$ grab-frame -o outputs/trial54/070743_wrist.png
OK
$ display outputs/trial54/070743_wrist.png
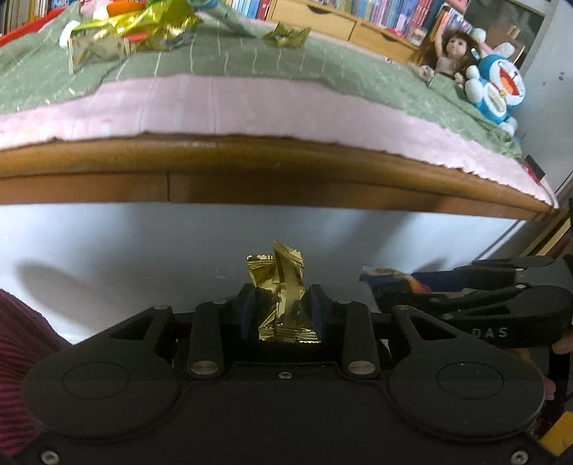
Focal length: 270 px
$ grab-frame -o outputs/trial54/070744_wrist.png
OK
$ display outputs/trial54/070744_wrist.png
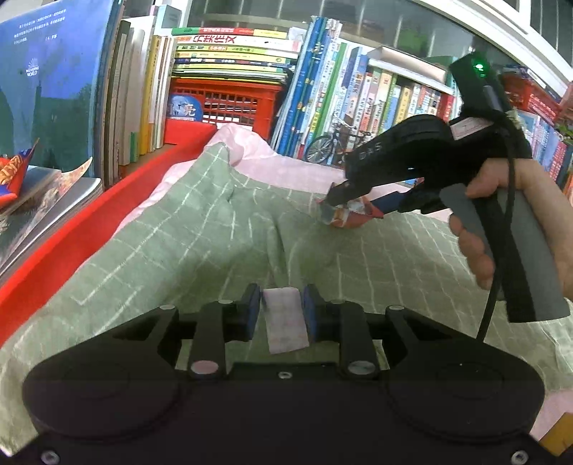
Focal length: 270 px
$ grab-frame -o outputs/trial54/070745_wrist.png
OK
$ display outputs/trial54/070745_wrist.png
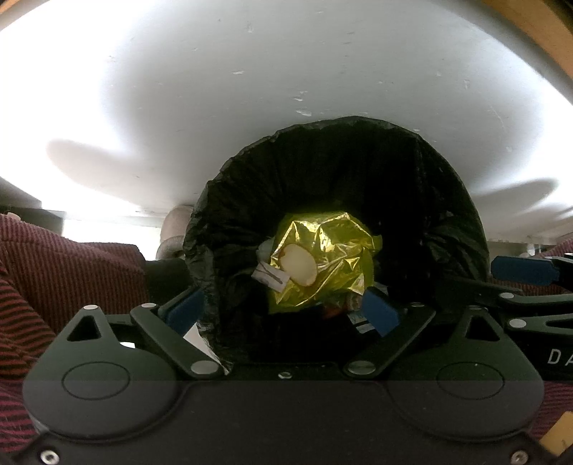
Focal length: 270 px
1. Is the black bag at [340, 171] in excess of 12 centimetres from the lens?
yep
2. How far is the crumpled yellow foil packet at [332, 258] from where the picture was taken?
31.5 centimetres
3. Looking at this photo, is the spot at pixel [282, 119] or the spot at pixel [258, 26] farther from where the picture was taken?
the spot at pixel [282, 119]
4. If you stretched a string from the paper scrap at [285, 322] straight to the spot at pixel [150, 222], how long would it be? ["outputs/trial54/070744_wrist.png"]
13.5 centimetres
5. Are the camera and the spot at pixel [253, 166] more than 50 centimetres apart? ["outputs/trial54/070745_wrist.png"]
nope
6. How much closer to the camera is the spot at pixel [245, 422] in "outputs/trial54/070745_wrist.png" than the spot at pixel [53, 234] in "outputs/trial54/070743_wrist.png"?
15.7 centimetres
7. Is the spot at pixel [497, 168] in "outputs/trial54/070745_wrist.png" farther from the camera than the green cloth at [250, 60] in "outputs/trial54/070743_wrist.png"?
yep
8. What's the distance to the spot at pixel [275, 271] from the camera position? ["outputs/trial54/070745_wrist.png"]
31.4 centimetres
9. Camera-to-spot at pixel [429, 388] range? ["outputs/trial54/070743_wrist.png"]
4.7 centimetres
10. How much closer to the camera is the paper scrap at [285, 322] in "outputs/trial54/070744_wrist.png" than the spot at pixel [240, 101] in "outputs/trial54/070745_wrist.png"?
6.8 centimetres
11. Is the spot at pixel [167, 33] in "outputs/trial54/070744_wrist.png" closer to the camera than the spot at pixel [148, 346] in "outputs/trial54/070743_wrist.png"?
nope
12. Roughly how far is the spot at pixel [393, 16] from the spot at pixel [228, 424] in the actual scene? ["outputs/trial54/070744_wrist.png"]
90.7 centimetres
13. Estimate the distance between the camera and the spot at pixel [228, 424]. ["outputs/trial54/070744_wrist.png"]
4.1 centimetres
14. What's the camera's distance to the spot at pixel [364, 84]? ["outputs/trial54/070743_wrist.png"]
28.4 centimetres
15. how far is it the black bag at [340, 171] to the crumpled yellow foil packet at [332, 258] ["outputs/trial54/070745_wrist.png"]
10.3 centimetres
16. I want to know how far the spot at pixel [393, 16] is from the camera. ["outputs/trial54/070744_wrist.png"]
56.6 centimetres
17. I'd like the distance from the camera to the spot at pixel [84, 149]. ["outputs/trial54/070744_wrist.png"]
21.1 centimetres
